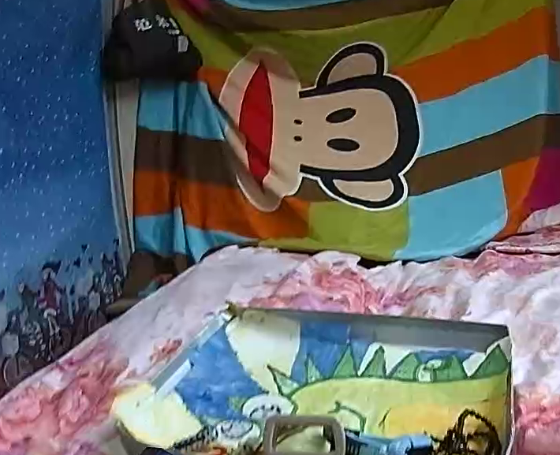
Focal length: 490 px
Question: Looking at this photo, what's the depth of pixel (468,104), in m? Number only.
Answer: 1.466

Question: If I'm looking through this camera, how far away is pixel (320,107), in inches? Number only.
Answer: 66.3

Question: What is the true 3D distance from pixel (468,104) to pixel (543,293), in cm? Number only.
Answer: 91.5

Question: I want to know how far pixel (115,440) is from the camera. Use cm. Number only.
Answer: 44.1

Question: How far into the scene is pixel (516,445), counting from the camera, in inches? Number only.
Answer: 12.9

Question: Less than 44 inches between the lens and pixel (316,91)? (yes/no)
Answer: no

